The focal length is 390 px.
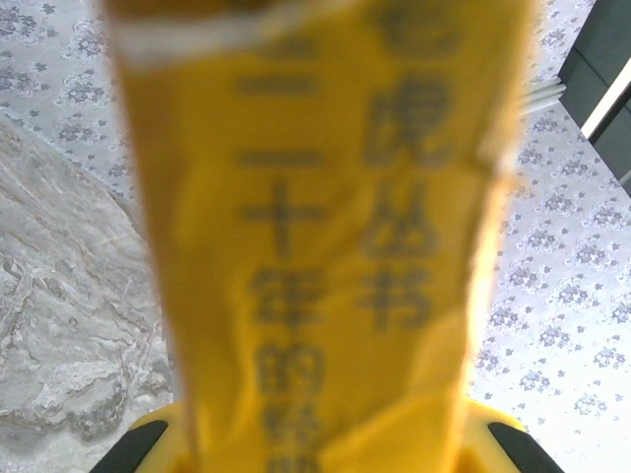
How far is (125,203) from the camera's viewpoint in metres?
0.754

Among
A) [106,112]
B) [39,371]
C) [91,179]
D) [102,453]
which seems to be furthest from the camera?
[91,179]

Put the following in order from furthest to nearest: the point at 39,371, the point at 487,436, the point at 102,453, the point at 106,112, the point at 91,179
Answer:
the point at 91,179 > the point at 106,112 > the point at 102,453 > the point at 39,371 > the point at 487,436

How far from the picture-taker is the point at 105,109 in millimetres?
587

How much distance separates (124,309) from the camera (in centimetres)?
63.8

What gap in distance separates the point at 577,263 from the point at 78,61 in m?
0.721

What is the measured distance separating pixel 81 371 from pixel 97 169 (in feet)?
1.194

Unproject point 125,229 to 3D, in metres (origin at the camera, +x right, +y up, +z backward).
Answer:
(-0.365, 0.015, -0.722)

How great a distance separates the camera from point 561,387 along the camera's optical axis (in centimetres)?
48.8

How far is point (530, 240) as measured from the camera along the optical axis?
0.544 m

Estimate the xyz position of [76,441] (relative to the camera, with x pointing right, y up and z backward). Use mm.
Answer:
(-293, -247, -460)

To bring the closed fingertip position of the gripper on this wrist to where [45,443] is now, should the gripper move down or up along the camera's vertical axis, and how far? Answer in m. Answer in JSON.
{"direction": "down", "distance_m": 0.193}

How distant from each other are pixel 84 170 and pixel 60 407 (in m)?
0.385

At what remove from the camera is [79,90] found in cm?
54.5

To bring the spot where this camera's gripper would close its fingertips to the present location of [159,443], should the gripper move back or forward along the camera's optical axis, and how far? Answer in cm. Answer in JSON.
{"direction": "back", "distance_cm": 3.5}

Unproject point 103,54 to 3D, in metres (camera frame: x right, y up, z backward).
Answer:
(-0.290, 0.244, -0.511)

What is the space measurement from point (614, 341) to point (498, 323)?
0.133m

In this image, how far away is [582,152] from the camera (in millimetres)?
536

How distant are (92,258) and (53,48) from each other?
0.298 metres

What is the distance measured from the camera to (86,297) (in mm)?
559

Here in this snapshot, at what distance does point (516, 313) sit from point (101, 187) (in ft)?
2.329

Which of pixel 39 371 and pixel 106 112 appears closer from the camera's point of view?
pixel 39 371

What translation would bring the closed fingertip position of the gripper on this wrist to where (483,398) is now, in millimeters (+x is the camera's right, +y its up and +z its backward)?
(225, -189, -439)

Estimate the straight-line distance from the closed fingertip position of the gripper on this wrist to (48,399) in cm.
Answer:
49.6

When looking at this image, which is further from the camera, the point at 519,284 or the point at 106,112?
the point at 106,112

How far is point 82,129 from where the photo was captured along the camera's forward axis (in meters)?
0.605
